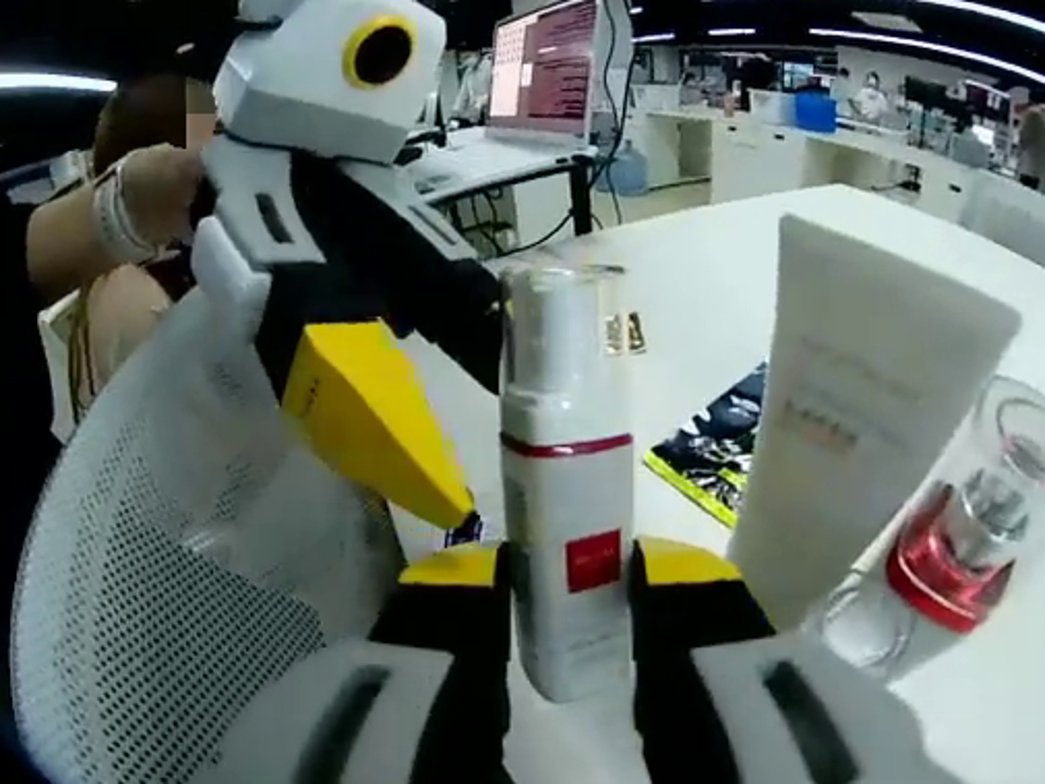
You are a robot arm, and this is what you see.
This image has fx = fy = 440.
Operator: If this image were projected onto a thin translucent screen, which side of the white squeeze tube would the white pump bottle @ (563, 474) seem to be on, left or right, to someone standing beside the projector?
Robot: Left.
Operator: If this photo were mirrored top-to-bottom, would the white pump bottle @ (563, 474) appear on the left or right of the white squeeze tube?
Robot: Left.
